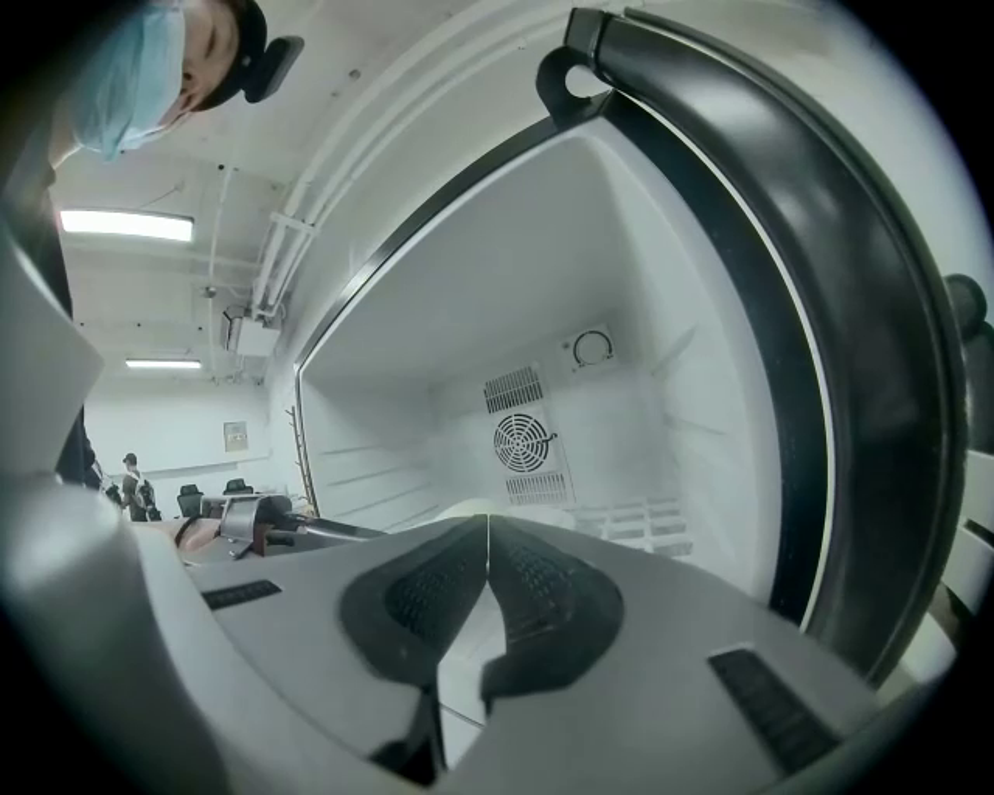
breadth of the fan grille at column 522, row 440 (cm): 8.0
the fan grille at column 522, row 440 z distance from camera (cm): 30.5
